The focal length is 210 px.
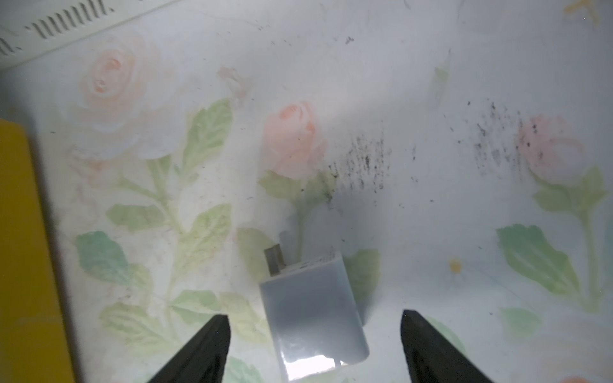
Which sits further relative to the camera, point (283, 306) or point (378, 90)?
point (378, 90)

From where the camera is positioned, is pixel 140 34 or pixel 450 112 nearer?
pixel 450 112

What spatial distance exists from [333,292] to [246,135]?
0.112 metres

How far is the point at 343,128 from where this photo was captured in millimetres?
147

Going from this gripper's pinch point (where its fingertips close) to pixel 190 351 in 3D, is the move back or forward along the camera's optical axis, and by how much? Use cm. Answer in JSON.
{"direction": "back", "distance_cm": 2.5}

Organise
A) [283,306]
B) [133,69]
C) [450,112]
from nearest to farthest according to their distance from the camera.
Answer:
1. [283,306]
2. [450,112]
3. [133,69]

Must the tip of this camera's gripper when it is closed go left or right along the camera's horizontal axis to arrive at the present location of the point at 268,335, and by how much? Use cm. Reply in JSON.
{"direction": "left", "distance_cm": 2.7}

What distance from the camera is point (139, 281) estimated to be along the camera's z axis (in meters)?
0.155

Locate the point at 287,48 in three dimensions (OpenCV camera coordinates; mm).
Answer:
(-15, -99, 154)

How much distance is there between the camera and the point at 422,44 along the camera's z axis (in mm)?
144

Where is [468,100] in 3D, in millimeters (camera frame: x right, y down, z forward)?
(104, -59, 140)

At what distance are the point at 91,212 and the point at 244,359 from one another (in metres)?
0.152

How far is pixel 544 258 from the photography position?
0.130 m

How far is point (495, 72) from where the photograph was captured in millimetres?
139

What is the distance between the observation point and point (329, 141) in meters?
0.147

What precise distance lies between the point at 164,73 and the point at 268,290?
0.545ft

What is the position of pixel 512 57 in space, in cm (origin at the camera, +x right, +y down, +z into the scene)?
(13.2, -8.4, 13.8)

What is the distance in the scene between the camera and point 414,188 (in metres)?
0.140

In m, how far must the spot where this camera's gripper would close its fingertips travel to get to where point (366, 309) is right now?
0.059

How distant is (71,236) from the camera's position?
0.161 m

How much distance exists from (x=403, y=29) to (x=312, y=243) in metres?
0.148

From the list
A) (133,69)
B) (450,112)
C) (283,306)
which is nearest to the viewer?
(283,306)

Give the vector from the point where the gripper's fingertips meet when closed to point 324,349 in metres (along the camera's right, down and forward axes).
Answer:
(0.008, 0.024, 0.018)

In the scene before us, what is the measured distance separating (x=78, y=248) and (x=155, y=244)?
0.062 m

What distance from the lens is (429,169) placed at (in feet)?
0.458

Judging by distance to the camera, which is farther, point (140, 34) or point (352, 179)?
point (140, 34)

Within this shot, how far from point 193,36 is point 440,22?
176mm
